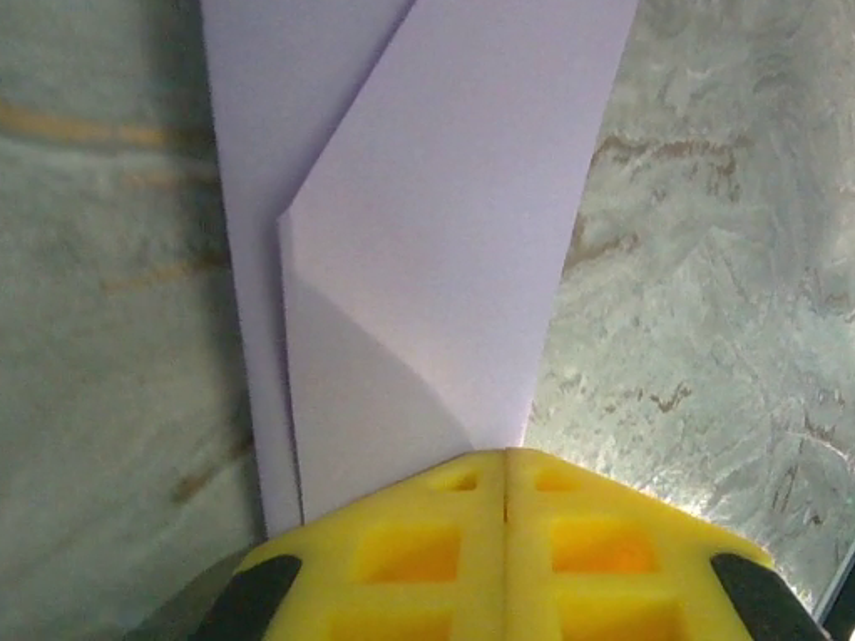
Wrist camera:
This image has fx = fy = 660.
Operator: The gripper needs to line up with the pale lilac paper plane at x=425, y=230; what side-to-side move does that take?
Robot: 0.009 metres left
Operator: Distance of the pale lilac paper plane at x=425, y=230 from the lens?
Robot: ~0.081 metres
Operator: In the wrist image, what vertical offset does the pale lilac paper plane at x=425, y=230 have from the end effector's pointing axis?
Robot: 0.038 metres up
